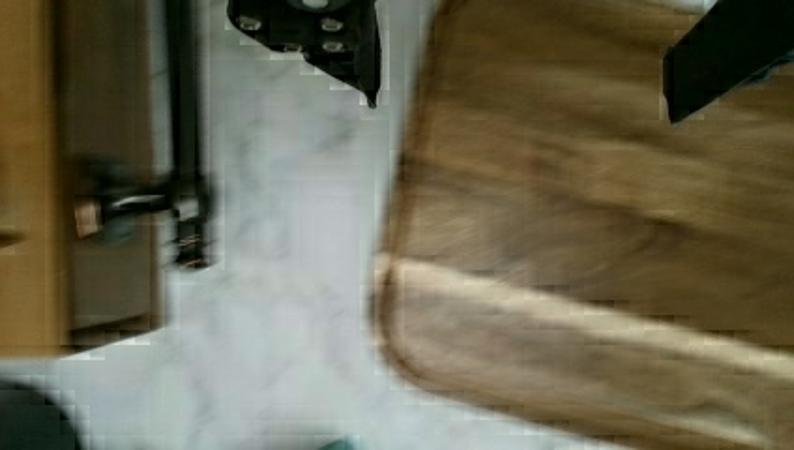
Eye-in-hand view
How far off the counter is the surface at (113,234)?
8cm

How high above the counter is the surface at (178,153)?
8cm

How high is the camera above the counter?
41cm

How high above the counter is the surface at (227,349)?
0cm

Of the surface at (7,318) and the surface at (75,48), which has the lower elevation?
the surface at (75,48)

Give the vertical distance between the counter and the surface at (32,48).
13cm

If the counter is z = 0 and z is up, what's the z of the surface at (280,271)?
0cm

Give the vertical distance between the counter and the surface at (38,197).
13cm

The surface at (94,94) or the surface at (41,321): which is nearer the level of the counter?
the surface at (94,94)

